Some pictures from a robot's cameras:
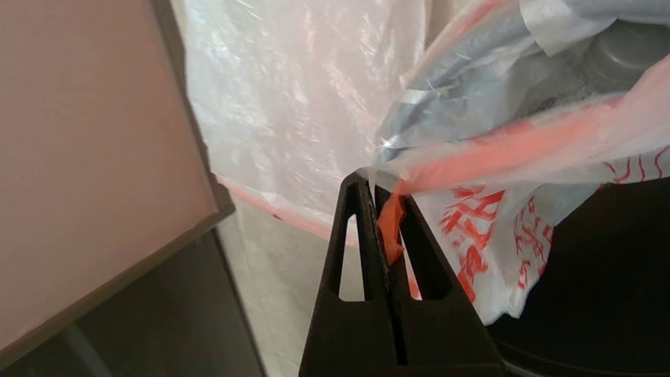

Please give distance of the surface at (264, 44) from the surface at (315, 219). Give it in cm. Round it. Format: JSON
{"result_cm": 27}

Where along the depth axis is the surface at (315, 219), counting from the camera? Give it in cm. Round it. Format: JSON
{"result_cm": 61}

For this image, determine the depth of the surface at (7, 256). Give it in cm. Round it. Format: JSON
{"result_cm": 47}

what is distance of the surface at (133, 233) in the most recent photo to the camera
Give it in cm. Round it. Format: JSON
{"result_cm": 60}

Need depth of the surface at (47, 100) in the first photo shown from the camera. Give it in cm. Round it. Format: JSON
{"result_cm": 50}

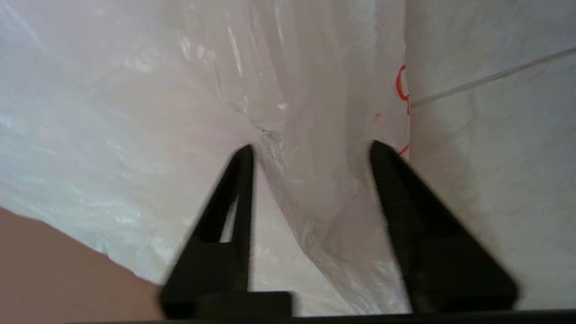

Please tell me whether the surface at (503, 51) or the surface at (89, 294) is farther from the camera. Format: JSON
{"result": "surface at (89, 294)"}

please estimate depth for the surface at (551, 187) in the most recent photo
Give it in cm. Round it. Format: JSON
{"result_cm": 19}

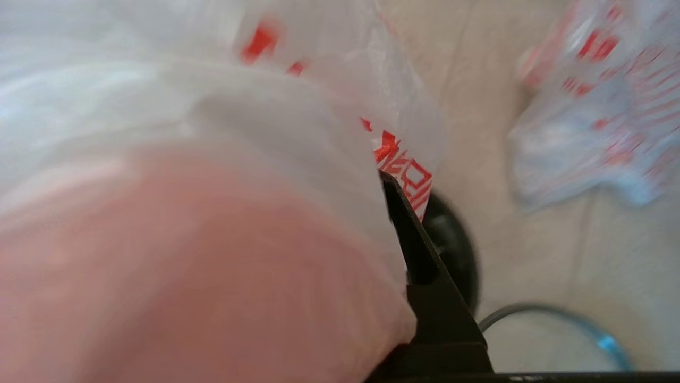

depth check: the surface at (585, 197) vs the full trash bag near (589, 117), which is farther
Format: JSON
{"result": "surface at (585, 197)"}

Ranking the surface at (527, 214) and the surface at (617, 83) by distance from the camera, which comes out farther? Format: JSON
{"result": "surface at (527, 214)"}

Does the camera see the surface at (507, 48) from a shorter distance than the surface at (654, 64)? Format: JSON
{"result": false}

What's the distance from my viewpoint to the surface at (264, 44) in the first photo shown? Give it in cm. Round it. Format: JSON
{"result_cm": 46}

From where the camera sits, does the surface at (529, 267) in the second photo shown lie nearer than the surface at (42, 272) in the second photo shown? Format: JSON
{"result": true}

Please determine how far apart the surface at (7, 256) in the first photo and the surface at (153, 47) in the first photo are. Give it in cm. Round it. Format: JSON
{"result_cm": 35}

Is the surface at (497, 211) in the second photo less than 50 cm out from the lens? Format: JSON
{"result": true}

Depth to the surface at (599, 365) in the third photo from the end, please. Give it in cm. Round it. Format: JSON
{"result_cm": 26}

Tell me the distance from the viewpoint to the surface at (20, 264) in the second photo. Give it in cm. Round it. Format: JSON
{"result_cm": 32}

